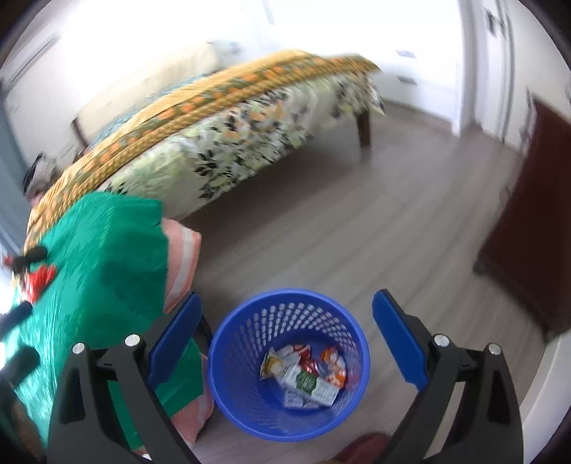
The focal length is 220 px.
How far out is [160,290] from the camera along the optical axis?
303 millimetres

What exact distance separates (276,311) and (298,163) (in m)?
0.843

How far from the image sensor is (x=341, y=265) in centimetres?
66.8

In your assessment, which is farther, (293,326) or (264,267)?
(264,267)

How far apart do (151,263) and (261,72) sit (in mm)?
684

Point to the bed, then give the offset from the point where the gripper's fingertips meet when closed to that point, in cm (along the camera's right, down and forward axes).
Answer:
(222, 124), offset (-19.4, -38.1, 46.2)

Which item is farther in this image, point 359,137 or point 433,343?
point 359,137

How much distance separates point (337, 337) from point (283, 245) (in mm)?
411

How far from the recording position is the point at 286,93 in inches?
25.08

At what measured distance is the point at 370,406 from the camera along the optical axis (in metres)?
0.388

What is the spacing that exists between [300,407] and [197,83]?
1.355m

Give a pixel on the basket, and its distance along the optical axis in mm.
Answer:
[288, 361], 462 mm

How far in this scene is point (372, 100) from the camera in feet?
2.749

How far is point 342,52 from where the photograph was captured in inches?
51.82

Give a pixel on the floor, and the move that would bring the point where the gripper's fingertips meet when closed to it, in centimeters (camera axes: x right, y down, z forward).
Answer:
(357, 220), offset (26.1, -9.4, 63.5)

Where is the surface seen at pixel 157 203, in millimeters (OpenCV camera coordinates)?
(-268, -70, 404)

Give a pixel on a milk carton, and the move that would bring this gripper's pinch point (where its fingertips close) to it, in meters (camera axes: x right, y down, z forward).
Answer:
(309,386), offset (0.052, 0.282, 0.259)

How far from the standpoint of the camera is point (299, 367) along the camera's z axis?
1.371 ft

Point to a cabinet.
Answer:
(535, 220)

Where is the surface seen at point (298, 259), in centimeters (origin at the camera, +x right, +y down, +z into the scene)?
(4.3, 7.4, 71.8)

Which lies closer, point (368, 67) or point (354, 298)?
point (354, 298)

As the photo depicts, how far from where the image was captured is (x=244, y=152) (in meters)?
0.676

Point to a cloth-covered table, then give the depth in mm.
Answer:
(99, 271), 201 mm
